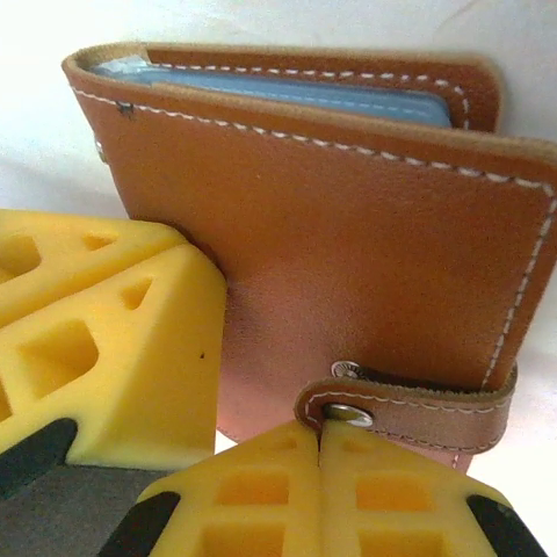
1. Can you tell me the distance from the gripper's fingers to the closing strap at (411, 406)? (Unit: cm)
2.6
